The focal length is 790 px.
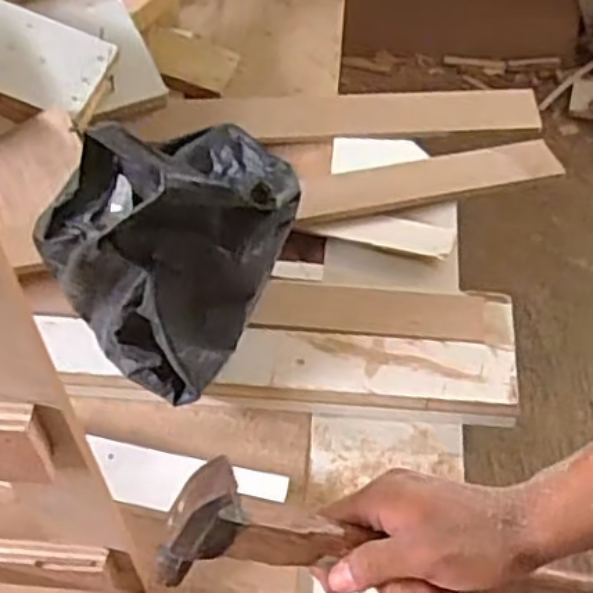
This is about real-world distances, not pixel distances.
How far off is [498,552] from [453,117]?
0.534m

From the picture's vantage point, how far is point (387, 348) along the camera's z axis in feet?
2.065

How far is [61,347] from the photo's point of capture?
2.128 feet

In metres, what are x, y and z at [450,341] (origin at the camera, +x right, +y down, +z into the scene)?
(0.121, 0.037, 0.636)

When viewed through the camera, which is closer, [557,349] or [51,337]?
[51,337]

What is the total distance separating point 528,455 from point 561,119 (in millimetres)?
954

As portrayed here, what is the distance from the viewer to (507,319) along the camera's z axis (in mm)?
666

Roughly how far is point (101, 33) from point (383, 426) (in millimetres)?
458

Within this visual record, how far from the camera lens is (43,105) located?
2.355ft

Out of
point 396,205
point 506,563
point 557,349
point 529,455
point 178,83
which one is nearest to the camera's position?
point 506,563

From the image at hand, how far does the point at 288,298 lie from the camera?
2.191ft

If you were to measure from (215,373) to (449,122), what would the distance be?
16.02 inches

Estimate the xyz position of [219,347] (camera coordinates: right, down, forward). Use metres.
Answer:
(-0.058, 0.038, 0.587)

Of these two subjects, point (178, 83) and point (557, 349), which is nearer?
point (178, 83)

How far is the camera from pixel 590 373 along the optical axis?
1.546 meters

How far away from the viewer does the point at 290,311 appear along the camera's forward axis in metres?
0.656

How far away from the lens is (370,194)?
0.751 meters

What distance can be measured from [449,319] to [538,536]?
251 mm

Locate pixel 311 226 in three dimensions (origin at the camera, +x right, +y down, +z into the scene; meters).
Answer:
(0.012, -0.062, 0.729)

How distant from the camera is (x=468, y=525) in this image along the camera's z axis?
0.422 metres

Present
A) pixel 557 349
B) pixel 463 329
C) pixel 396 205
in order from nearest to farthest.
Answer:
pixel 463 329 → pixel 396 205 → pixel 557 349

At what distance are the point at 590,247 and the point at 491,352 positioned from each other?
1.215m

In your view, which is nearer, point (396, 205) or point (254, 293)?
point (254, 293)
